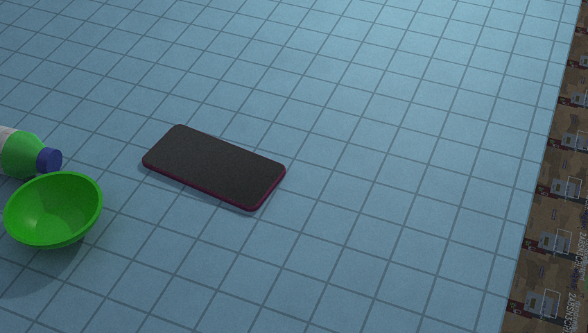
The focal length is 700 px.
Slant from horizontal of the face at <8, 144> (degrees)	21 deg
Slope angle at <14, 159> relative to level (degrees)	60 deg
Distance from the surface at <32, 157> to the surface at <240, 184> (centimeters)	22.7 cm
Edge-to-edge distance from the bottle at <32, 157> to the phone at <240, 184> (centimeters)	8.6 cm
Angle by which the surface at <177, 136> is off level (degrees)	0 deg
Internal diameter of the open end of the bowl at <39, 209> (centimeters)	9.2 cm
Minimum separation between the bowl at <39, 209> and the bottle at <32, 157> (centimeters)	0.8 cm
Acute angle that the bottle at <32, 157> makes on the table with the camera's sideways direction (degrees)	18 deg
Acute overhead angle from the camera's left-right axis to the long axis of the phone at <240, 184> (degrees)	30 deg
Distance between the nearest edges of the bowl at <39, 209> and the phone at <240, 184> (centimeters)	6.7 cm
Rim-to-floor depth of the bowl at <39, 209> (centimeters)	2.8 cm
